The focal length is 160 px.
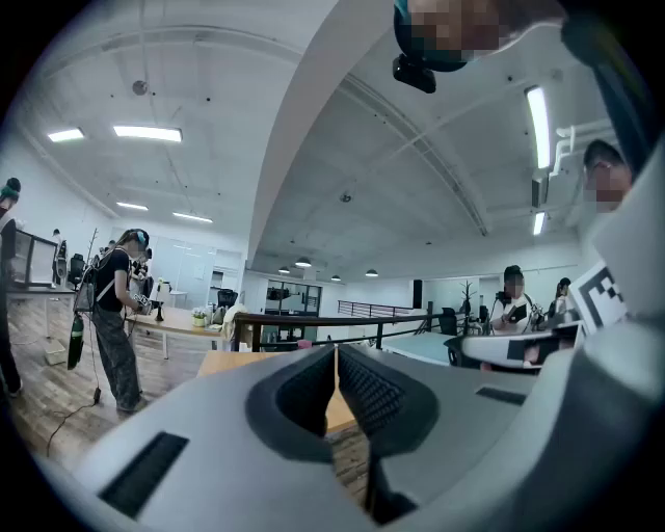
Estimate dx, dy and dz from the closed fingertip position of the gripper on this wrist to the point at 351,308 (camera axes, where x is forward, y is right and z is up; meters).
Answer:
(6.505, 0.810, -1.732)

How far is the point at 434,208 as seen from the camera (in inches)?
131.83

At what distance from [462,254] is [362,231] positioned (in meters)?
3.449

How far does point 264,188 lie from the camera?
1.378 metres

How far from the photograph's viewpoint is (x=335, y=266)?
7.091 meters

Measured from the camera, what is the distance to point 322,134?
2.036 m

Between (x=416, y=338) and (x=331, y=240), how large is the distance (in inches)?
174.46

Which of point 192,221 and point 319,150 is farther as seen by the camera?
point 192,221

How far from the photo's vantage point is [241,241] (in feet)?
16.747

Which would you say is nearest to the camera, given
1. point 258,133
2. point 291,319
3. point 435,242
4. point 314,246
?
point 291,319

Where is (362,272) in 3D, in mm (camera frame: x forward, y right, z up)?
(6829, 1294, -259)

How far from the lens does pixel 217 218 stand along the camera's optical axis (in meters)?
4.609

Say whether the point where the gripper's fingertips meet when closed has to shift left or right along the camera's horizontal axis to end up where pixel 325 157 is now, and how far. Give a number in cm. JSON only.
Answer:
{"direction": "left", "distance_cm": 13.4}

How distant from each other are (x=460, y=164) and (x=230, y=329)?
3.714m

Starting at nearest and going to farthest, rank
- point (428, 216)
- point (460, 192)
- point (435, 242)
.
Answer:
1. point (460, 192)
2. point (428, 216)
3. point (435, 242)

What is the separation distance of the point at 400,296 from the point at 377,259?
1811mm

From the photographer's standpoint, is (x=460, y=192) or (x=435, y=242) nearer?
(x=460, y=192)

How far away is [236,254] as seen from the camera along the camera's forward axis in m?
5.057

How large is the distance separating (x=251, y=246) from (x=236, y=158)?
6.569 feet

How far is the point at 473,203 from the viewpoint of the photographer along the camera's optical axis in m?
2.623

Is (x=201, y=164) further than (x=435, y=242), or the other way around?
(x=435, y=242)

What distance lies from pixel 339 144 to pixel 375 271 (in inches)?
193.91

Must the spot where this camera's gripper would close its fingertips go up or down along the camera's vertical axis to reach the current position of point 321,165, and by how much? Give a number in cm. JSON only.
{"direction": "up", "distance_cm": 198.2}

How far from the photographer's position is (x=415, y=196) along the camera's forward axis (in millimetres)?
3112

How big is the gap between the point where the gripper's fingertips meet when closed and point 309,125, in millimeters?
1122

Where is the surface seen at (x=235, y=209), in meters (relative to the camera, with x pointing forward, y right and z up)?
(4.468, -3.179, 1.884)

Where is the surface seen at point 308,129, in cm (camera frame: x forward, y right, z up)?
(77.8, -15.2, 85.2)
